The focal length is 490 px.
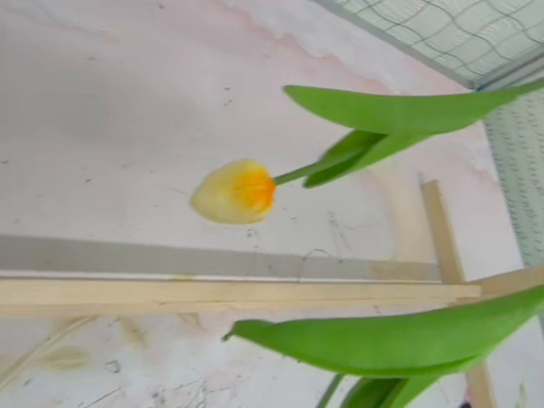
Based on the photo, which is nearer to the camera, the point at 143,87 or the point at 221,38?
the point at 143,87

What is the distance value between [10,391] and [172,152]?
0.609 feet

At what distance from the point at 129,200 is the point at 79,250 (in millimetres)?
50

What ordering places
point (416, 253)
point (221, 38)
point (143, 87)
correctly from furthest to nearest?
point (416, 253) → point (221, 38) → point (143, 87)

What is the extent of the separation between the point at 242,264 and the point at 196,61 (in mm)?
175

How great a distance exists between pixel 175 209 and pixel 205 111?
0.309 feet

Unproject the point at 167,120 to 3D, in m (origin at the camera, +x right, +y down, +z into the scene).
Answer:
(-0.084, -0.065, 0.402)

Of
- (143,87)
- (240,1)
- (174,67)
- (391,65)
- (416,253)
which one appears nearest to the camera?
(143,87)

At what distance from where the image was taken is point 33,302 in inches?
10.21

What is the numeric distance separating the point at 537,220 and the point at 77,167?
0.776 meters

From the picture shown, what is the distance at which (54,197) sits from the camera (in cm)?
32.7

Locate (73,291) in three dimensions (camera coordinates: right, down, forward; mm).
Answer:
(-105, 42, 272)

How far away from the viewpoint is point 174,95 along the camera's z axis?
0.413 m

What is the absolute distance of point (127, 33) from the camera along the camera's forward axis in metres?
0.401

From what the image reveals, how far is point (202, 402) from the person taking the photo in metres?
0.351

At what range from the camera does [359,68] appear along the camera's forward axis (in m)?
0.620

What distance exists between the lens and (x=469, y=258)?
25.89 inches

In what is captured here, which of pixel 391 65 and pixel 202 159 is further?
pixel 391 65

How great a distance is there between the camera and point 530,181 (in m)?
0.848

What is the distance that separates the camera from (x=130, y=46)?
0.399 m

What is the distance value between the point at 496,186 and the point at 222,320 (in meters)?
0.592

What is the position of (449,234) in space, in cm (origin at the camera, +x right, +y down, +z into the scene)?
(22.3, 3.3, 60.3)
